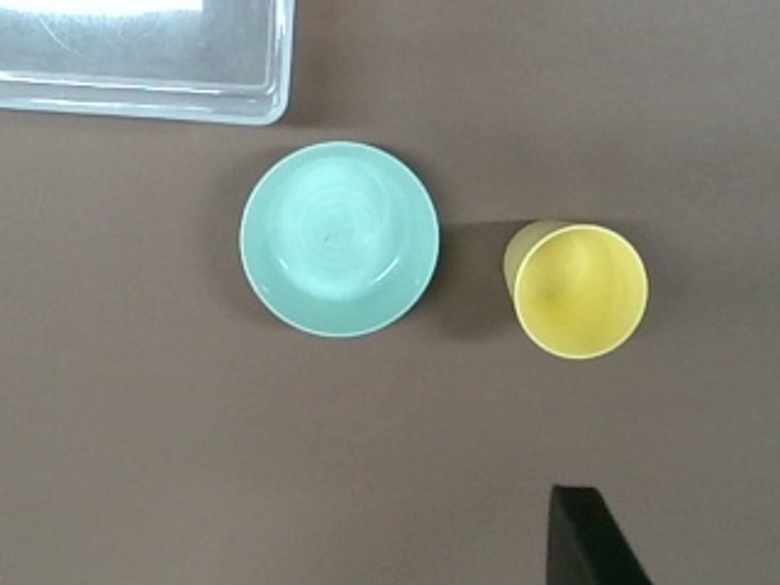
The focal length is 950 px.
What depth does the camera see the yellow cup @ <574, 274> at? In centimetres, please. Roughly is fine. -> 60 cm
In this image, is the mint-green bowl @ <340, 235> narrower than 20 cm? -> Yes
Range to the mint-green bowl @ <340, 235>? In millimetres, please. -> 617 mm
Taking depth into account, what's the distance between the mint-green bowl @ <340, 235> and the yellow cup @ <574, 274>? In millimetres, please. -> 151 mm
